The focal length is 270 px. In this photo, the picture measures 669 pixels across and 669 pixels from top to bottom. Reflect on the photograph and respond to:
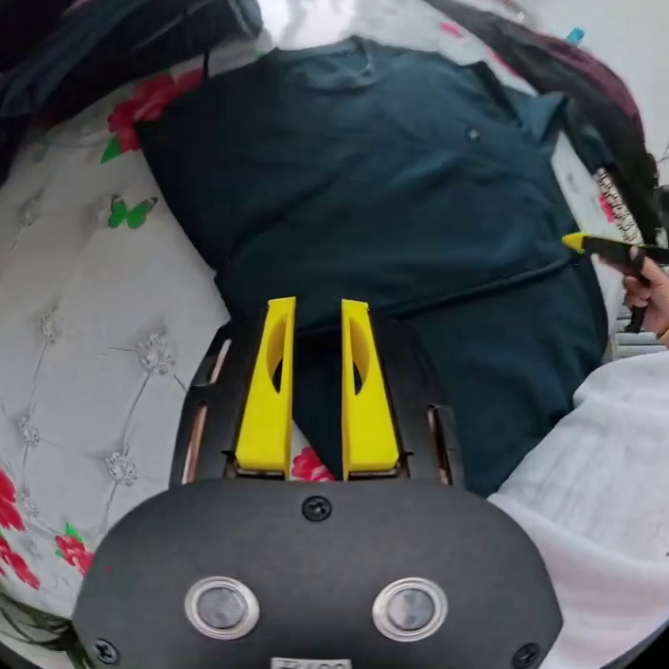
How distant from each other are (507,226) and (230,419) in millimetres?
297

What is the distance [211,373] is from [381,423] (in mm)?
56

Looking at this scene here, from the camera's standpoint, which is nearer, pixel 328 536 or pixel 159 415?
pixel 328 536

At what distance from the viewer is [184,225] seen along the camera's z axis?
17.0 centimetres

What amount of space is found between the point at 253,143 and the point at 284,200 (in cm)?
6.5

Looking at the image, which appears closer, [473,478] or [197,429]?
[197,429]

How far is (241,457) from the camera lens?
64mm

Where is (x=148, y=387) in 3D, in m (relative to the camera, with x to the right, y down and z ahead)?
(-0.139, 0.043, 0.170)

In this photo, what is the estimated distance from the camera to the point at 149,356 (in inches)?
6.70

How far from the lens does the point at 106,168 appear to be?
6.15 inches

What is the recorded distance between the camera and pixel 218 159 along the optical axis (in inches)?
6.79

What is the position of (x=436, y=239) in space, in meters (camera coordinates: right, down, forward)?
(0.088, -0.078, 0.208)

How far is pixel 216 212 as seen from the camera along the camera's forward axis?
171 millimetres

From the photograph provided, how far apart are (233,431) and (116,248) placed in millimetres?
198

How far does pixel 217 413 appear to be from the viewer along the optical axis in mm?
72

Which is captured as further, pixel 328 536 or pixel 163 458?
pixel 163 458

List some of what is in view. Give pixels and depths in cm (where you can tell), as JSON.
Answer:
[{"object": "dark green shirt", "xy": [377, 171], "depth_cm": 20.1}, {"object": "white quilted bed", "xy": [74, 332]}]

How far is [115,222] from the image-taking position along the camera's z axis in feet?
0.531
